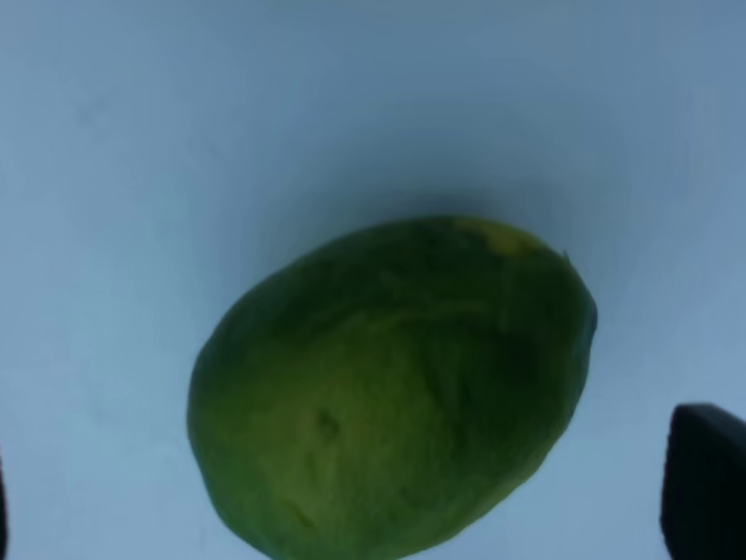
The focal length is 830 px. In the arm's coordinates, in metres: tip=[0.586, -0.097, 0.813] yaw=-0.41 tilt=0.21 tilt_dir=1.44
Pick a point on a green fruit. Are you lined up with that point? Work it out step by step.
Green fruit: at (377, 395)
Spot straight below the gripper: (336, 406)
Offset right in the image ≈ 0.007 m
Offset up in the image ≈ 0.002 m
Image right, in the arm's axes = (cos(yaw), sin(yaw)) = (cos(-0.41), sin(-0.41)) = (0.917, -0.399)
Image up, in the arm's axes = (-sin(yaw), cos(yaw)) = (0.399, 0.917)
Move = offset right * image right + offset up * image up = 0.007 * (0.917, -0.399) + 0.002 * (0.399, 0.917) = (0.007, -0.001) m
Goal = tip + move = (0.586, -0.097) + (0.007, -0.001) = (0.593, -0.098) m
Length of the move = sqrt(0.007^2 + (-0.001)^2) = 0.007 m
Lined up (within 0.02 m)? 0.007 < 0.02, so yes
